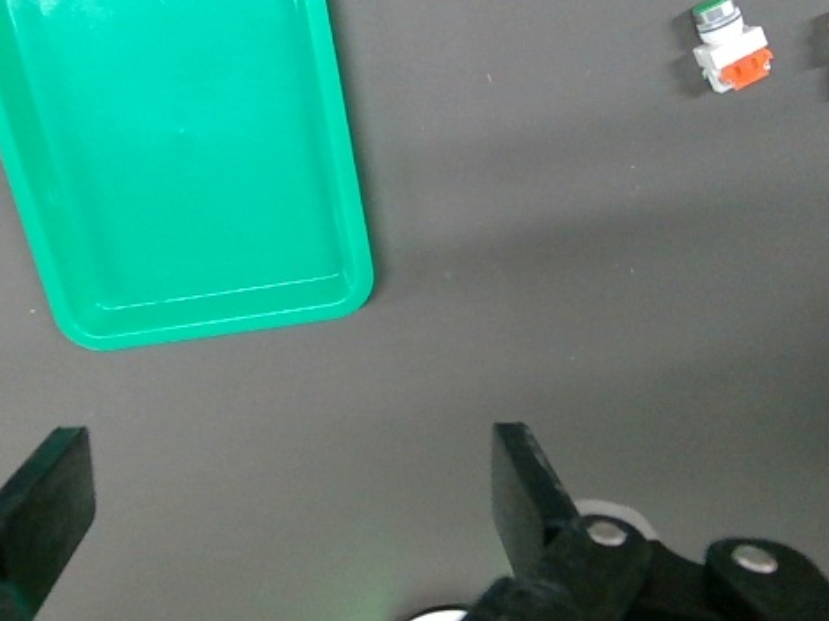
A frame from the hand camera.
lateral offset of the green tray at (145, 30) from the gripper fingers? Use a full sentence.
Measured left/right from the fingertips, the green tray at (145, 30) sits 13.5 centimetres left.

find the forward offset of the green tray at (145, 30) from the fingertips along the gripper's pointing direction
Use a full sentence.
The forward offset of the green tray at (145, 30) from the gripper's fingertips along the gripper's pointing direction is 36.8 centimetres.

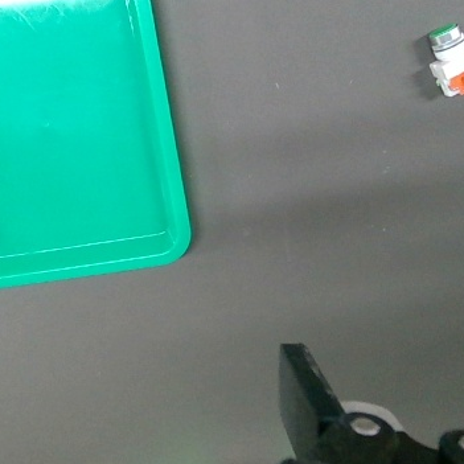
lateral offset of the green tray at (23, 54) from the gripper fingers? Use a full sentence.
Measured left/right from the fingertips, the green tray at (23, 54) sits 13.3 centimetres left.

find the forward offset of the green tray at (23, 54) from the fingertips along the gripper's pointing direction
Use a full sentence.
The forward offset of the green tray at (23, 54) from the gripper's fingertips along the gripper's pointing direction is 36.9 centimetres.

